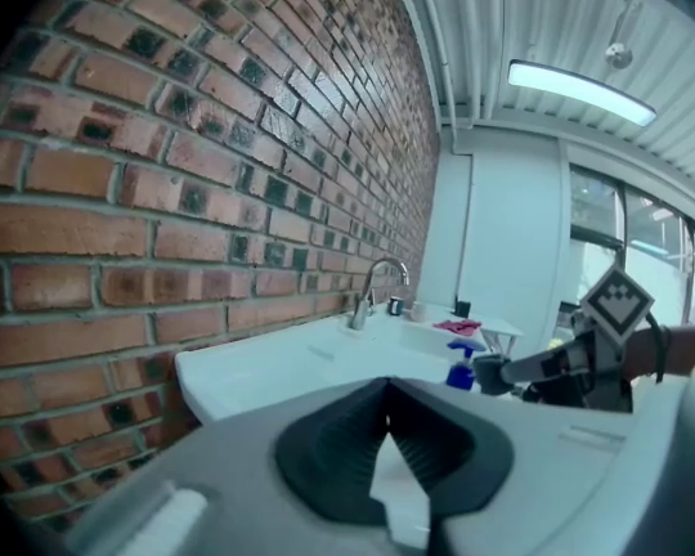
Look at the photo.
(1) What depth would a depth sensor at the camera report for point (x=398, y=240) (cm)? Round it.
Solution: Around 104 cm.
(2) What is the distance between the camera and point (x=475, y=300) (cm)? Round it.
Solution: Around 156 cm.
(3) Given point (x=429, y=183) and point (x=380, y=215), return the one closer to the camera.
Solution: Point (x=380, y=215).
